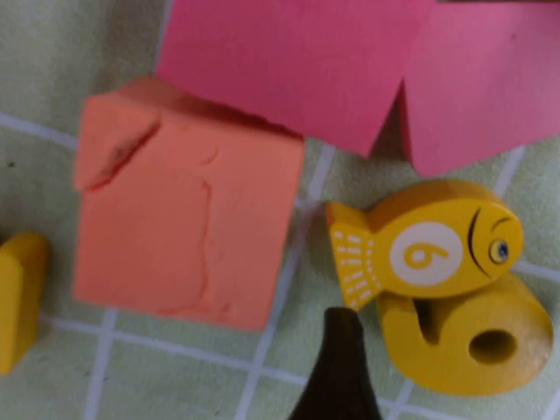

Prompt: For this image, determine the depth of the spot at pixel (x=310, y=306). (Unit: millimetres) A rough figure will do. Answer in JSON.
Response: {"value_mm": 129}

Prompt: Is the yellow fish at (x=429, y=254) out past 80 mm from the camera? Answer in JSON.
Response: {"value": true}

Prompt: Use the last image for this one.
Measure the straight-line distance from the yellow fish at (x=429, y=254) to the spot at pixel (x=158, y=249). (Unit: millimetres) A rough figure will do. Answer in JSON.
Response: {"value_mm": 56}

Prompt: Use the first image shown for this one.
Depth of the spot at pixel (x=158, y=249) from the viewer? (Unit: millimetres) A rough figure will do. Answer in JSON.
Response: {"value_mm": 84}

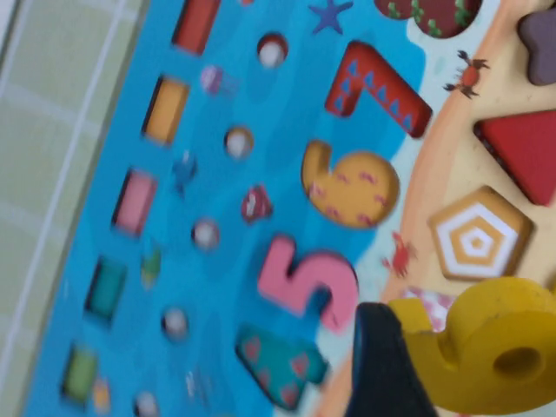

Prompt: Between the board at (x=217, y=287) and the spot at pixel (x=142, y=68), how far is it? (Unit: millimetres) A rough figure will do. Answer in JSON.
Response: {"value_mm": 95}

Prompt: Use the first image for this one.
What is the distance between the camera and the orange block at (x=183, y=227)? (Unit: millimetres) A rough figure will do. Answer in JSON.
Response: {"value_mm": 83}

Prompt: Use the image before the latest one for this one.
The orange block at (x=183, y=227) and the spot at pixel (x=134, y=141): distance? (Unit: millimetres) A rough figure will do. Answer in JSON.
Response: {"value_mm": 15}

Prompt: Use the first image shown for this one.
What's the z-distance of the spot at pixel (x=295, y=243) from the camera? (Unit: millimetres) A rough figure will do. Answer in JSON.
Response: {"value_mm": 123}

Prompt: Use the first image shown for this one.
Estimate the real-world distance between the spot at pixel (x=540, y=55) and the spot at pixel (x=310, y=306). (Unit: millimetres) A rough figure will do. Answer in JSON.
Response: {"value_mm": 72}

